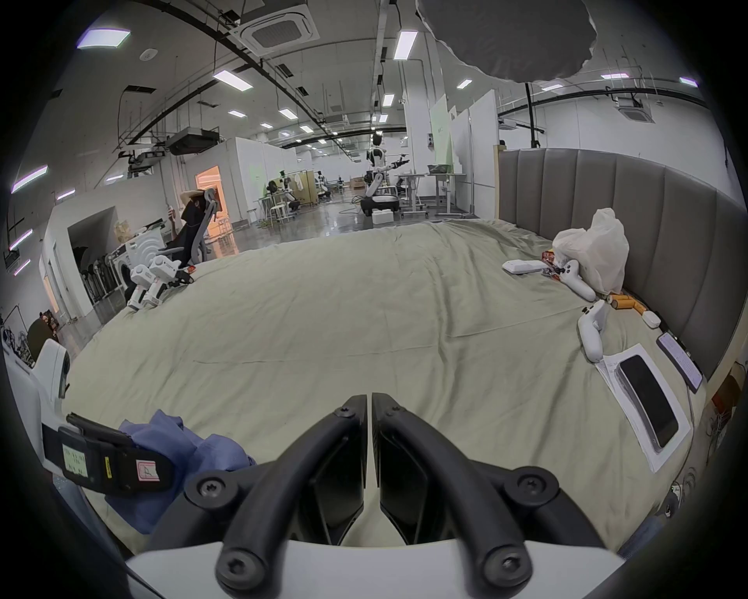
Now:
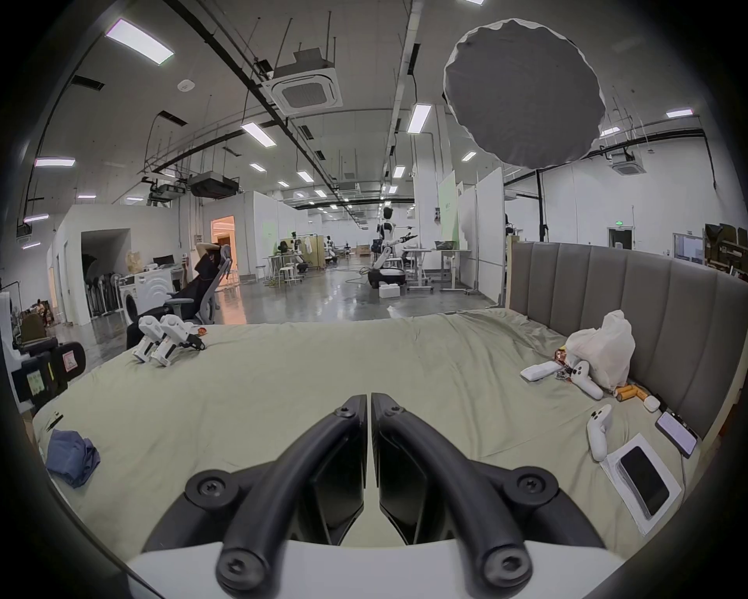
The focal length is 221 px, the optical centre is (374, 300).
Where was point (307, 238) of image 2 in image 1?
[297, 175]
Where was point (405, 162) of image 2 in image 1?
[394, 90]
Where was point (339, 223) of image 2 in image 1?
[330, 158]
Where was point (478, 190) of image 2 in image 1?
[472, 116]
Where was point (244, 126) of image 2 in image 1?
[217, 76]
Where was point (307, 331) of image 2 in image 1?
[290, 247]
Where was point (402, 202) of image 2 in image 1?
[394, 131]
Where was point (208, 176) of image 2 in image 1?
[186, 132]
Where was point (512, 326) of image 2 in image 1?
[498, 230]
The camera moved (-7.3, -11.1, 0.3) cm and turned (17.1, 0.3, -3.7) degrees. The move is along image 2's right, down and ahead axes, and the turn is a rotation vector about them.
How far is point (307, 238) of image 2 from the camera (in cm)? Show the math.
Match in image 1: (297, 175)
Lens distortion: too large to triangulate
Depth by eye ≈ 669.4 cm
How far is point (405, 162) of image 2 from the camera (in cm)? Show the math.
Match in image 1: (394, 90)
Lens distortion: too large to triangulate
Depth by eye ≈ 609.9 cm
